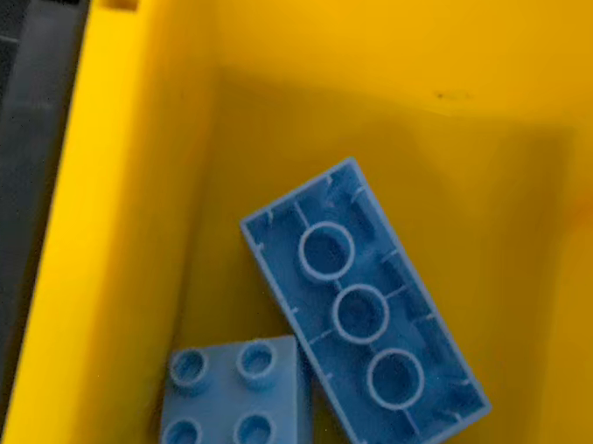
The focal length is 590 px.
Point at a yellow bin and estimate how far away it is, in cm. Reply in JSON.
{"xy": [589, 45], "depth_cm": 12.4}
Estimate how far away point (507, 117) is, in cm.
16.3
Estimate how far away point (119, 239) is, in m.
0.089
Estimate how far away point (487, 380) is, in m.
0.157
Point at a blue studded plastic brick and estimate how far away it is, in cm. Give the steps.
Position in the image: (384, 355)
Edge pixels: (306, 351), (422, 286)
Apparent span = √((422 − 306)² + (351 − 286)²) = 133 px
Actual span ≈ 3.0 cm
Distance = focal length × actual span ÷ apparent span = 590 × 3.0 ÷ 133 = 13.3 cm
